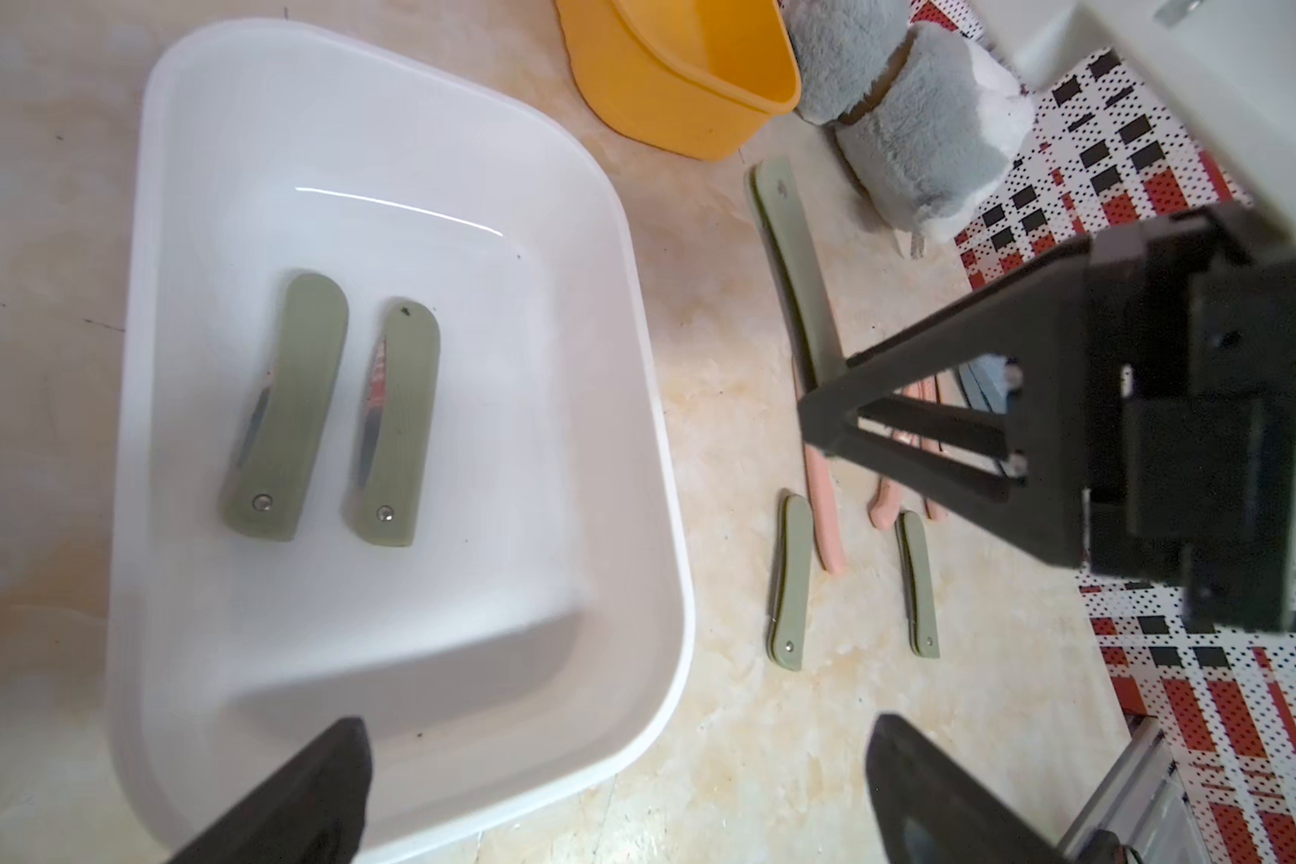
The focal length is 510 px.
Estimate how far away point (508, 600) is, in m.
0.223
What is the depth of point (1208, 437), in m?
0.094
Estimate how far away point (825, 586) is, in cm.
33.4
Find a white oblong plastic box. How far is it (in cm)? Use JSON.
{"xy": [504, 643], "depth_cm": 21.8}
